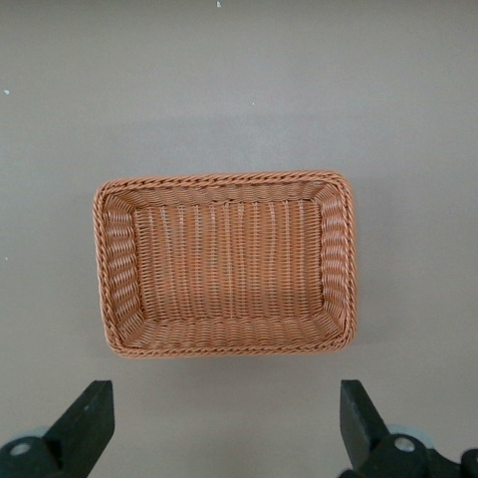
Which direction and how far sideways to align the fingertips with the brown basket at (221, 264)? Give it in cm. Reply in plain English.
Maybe 3.5 centimeters left.
Going 20 centimeters along the direction the fingers point: short of the brown basket still?
yes
